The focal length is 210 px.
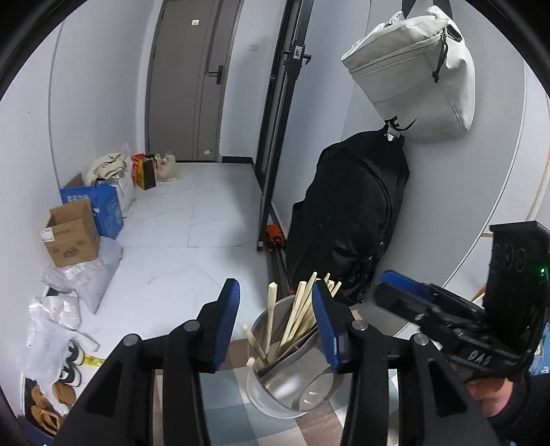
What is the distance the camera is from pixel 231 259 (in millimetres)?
1078

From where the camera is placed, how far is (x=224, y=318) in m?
0.09

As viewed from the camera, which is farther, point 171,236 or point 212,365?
point 171,236

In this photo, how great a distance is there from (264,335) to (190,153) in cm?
234.9

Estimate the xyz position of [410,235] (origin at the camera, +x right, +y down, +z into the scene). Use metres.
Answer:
(0.291, 0.003, 0.388)

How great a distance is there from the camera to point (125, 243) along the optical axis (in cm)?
99.6

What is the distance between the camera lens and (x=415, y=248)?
377 millimetres

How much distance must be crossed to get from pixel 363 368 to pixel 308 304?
0.546 ft

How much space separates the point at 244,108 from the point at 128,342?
231.8 centimetres

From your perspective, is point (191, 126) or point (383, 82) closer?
point (383, 82)

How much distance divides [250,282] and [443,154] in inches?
35.51

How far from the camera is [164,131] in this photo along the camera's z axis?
6.142ft

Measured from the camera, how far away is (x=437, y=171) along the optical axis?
0.998 feet

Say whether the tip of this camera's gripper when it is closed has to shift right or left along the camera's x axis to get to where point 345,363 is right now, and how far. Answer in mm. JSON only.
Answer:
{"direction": "right", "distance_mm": 26}

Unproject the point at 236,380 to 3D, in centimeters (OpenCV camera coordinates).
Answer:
(-5.9, 22.8, 26.8)

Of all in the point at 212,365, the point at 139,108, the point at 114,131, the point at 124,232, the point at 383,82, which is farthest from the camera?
the point at 139,108

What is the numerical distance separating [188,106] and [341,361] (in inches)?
93.23

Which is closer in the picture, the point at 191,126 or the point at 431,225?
the point at 431,225

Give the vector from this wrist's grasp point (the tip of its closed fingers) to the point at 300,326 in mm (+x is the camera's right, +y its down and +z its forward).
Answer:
(30, 70, 91)

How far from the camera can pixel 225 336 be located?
3.22 inches

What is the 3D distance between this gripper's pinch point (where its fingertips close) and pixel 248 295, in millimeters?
829

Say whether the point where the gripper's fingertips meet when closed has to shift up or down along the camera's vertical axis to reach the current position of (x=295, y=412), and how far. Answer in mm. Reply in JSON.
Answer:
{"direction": "down", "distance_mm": 153}

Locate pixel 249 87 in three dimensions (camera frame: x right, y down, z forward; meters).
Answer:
(-0.258, -1.501, 1.780)

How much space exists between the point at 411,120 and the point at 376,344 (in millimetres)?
347

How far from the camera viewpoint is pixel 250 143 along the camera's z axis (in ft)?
7.17

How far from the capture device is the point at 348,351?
0.219 feet

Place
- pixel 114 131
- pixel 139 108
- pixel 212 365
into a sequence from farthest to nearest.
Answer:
pixel 139 108, pixel 114 131, pixel 212 365
